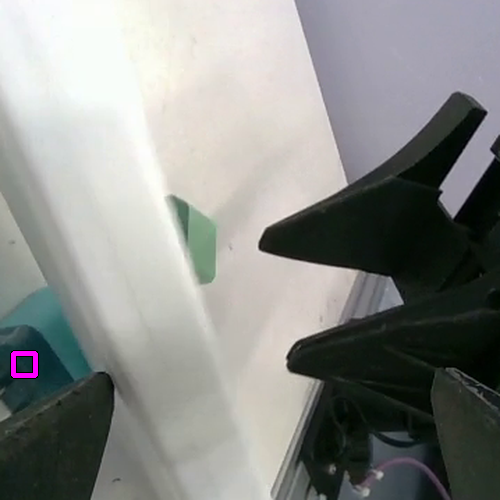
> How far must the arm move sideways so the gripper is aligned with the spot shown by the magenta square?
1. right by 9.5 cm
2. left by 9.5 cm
2
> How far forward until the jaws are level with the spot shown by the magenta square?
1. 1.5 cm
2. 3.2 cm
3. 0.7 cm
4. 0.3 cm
2
